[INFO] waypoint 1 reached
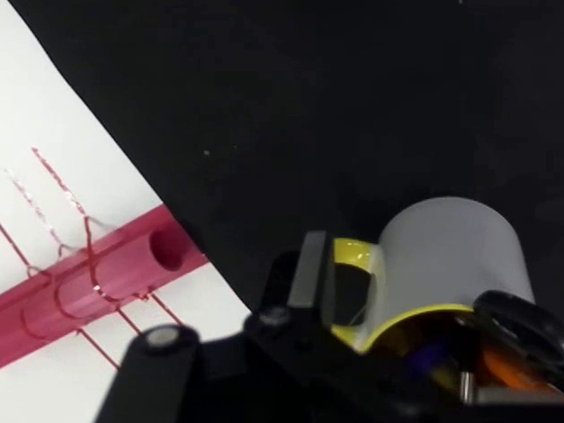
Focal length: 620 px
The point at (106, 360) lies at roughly 43.1 cm from the camera.
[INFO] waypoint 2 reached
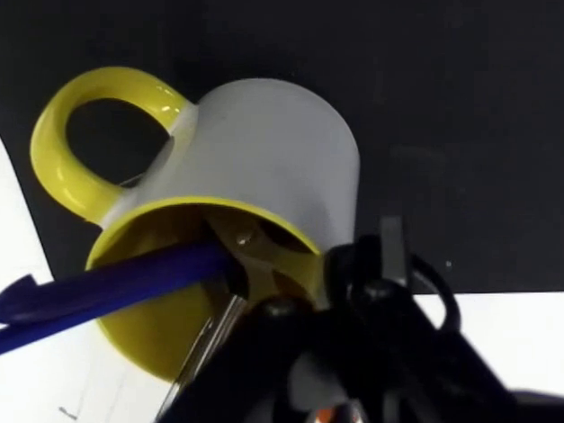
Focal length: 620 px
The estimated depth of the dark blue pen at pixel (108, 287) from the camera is 18.8 cm.
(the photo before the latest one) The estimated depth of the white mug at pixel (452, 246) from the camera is 27.5 cm.
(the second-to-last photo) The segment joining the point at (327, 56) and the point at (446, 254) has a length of 11.3 cm.
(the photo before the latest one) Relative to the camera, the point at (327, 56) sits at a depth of 30.2 cm.
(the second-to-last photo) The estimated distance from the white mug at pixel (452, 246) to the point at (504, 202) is 5.8 cm.
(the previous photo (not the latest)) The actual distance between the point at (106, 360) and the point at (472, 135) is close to 28.0 cm.
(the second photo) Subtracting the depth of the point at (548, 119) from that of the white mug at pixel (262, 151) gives -3.8 cm.
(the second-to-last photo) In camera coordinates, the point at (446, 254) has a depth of 27.0 cm.
